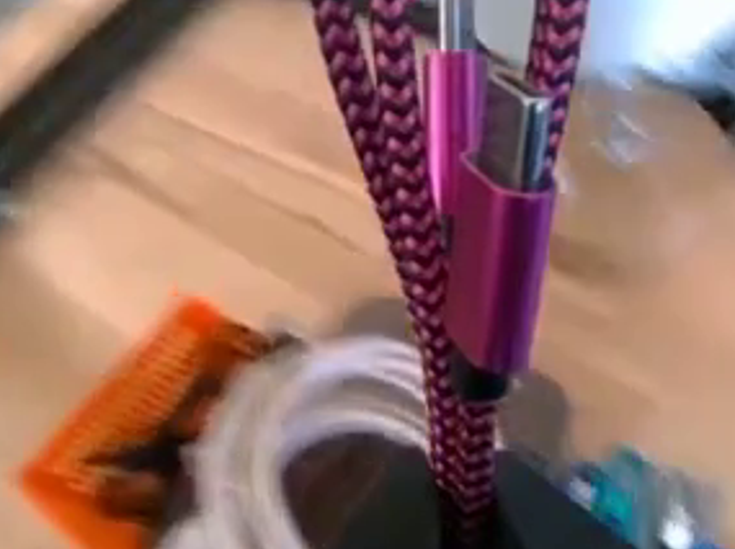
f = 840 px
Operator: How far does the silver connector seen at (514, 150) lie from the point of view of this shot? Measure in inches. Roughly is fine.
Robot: 3 in
